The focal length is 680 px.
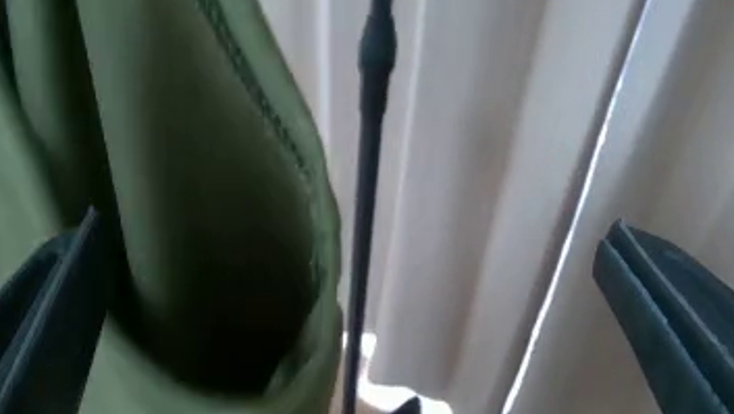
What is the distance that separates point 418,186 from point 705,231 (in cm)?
33.1

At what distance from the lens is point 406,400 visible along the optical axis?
1.174 m

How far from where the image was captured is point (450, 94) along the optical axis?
735 mm

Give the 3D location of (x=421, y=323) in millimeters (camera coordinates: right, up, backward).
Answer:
(82, -180, -1021)

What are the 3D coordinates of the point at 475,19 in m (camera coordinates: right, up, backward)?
(0.099, 0.173, -0.654)

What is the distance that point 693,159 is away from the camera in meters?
0.624

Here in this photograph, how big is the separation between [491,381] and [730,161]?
1.659 feet

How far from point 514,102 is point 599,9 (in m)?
0.106

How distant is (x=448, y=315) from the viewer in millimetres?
952

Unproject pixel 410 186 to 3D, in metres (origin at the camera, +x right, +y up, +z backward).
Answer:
(0.055, 0.025, -0.876)

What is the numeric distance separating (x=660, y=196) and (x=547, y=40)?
0.185 m

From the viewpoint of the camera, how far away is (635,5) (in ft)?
1.977

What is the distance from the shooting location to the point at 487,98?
68.2 cm

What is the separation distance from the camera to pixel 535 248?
796 mm

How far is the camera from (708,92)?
58.5cm

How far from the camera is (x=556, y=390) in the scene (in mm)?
901

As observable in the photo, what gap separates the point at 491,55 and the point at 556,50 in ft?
0.187
